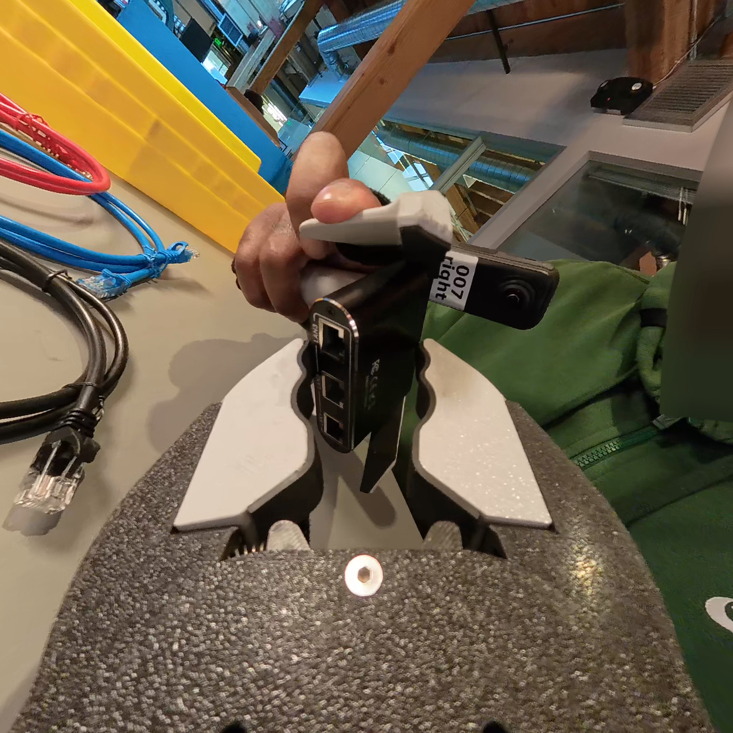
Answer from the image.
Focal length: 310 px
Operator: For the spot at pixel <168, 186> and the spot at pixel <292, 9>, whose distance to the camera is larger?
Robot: The spot at pixel <292, 9>.
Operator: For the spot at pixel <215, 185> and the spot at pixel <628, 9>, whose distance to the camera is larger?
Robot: The spot at pixel <628, 9>.
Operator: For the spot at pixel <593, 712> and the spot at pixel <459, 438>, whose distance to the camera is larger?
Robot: The spot at pixel <459, 438>.
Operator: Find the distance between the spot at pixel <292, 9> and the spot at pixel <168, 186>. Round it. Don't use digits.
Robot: Six hundred fifty-eight centimetres.
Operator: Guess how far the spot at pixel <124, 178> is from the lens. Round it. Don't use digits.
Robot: Thirty-three centimetres.
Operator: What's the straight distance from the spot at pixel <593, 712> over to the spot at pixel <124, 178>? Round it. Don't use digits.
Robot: Forty-seven centimetres.
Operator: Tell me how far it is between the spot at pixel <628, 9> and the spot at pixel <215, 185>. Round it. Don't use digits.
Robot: Two hundred seventy-six centimetres.
